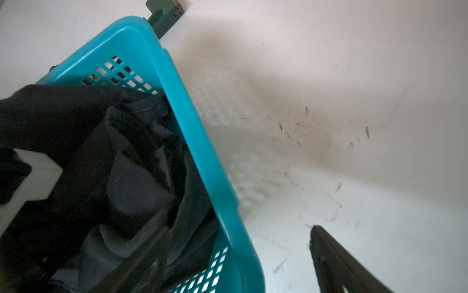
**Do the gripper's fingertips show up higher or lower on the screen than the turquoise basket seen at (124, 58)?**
lower

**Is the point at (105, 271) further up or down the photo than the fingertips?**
down

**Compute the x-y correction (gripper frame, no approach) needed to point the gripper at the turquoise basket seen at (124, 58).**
left by 11.8 cm, then up by 8.4 cm

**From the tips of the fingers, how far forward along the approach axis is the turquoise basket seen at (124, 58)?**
13.2 cm

